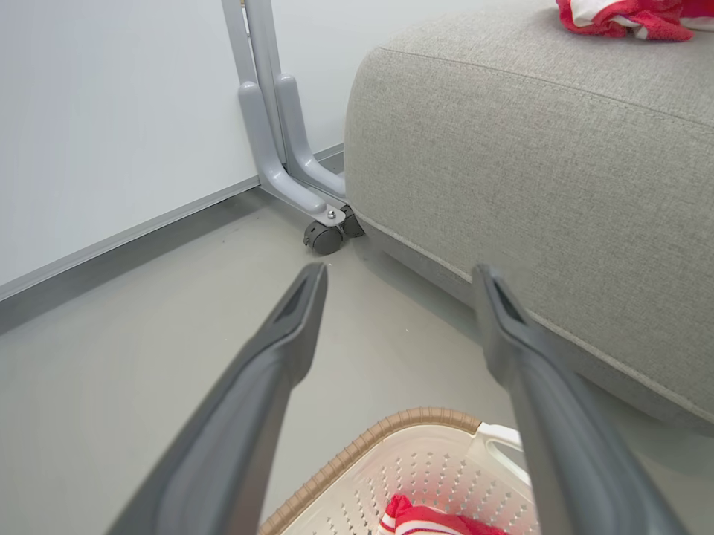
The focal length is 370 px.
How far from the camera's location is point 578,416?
6.3 centimetres

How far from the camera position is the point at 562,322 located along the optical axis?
34.7 centimetres

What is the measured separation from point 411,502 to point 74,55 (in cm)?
60.5

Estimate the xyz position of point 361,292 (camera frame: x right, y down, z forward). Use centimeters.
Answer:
(0.8, 3.8, 56.1)

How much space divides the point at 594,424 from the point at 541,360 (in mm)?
17

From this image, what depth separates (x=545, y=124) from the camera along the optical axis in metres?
0.283

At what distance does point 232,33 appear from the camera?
53.9 cm

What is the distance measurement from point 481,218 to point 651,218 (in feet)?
0.471

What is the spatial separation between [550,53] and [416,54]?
13.2cm

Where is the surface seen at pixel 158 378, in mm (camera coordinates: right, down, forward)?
(-244, 137, 471)

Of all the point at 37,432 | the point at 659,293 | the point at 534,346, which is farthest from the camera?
the point at 37,432

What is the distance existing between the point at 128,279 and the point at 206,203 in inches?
6.66

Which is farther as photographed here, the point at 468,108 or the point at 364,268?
the point at 364,268

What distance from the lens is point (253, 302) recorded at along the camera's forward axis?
0.557 meters

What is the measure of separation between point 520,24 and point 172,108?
467mm

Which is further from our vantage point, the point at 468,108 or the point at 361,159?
the point at 361,159

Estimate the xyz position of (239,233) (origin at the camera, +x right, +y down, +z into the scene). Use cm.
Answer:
(-21.1, -6.2, 68.0)

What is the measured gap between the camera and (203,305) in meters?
0.555

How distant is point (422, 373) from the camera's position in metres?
0.458

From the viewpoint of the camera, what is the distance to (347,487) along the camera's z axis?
0.263 metres

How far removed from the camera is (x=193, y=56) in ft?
1.700

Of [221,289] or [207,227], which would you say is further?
[207,227]

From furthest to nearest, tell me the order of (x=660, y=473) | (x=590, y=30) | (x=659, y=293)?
(x=660, y=473) → (x=590, y=30) → (x=659, y=293)
